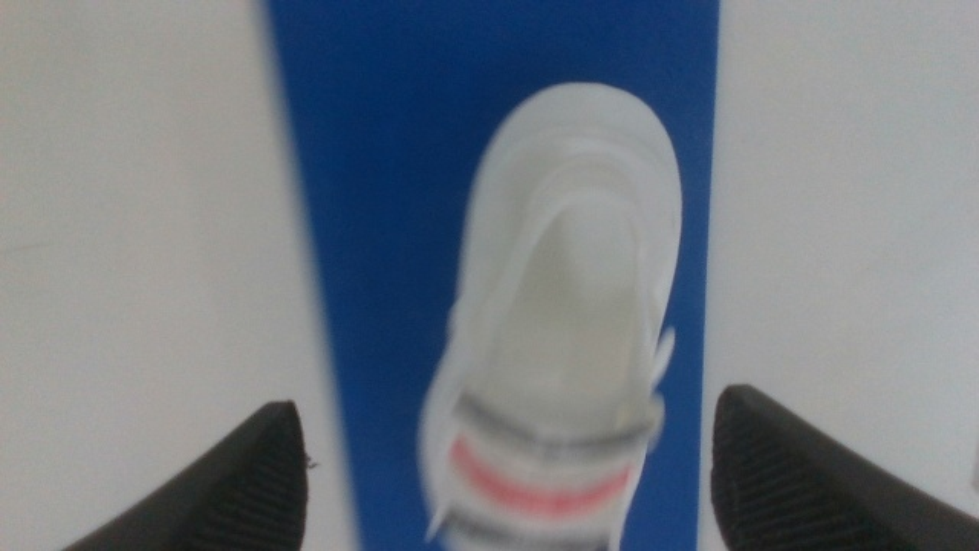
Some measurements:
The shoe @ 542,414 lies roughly 6.7 centimetres from the fingertips.
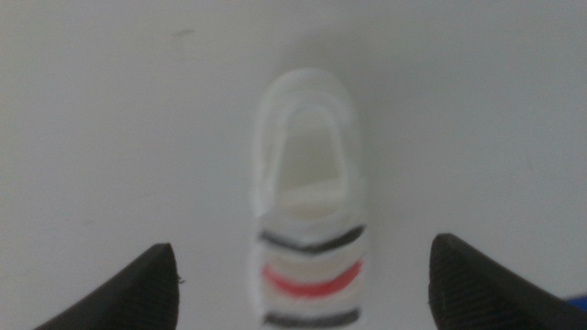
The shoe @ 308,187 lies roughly 8.0 centimetres from the fingertips.
